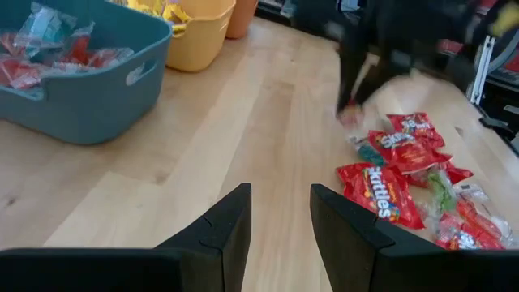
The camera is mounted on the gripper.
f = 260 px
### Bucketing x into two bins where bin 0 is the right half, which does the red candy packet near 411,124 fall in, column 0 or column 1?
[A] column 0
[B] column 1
[A]

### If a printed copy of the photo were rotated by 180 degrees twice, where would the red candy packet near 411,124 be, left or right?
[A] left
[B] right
[B]

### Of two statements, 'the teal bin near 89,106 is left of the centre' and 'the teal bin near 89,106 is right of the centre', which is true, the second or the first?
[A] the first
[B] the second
[A]

